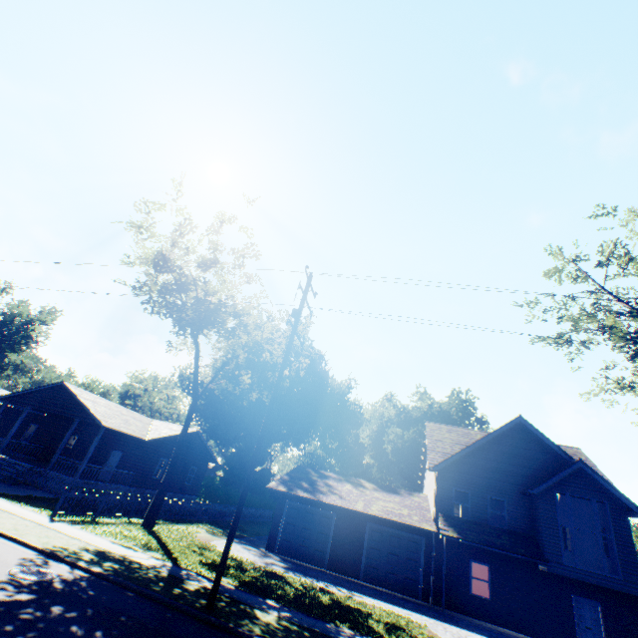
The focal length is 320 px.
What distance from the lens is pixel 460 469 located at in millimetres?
20750

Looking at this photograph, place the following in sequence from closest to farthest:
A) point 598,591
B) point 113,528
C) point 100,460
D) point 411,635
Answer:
point 411,635, point 113,528, point 598,591, point 100,460

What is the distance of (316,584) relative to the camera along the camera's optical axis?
15133mm

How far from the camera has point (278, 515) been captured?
70.1 ft

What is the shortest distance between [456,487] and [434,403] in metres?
50.4

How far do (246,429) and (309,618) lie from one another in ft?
119

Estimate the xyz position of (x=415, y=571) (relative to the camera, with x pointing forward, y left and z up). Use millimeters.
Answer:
(18516, -5584, -14668)

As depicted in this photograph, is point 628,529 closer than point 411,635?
No

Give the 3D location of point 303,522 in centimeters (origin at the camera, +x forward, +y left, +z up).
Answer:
(2092, 101, -1337)

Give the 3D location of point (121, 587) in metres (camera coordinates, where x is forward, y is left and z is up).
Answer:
(9.17, 5.69, -7.72)

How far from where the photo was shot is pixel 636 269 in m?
13.1

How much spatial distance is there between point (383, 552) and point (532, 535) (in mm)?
8604

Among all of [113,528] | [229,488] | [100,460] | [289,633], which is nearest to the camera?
[289,633]

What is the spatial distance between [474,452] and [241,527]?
66.9ft

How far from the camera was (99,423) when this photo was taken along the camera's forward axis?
21.5m

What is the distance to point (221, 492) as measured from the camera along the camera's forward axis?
41000 mm

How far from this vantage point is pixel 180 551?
46.5ft

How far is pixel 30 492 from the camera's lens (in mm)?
18719

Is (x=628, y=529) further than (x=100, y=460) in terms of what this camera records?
No

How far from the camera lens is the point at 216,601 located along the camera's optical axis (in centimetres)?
966

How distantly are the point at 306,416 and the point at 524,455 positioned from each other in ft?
113

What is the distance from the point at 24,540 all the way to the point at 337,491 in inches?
659

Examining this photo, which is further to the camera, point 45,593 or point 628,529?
point 628,529
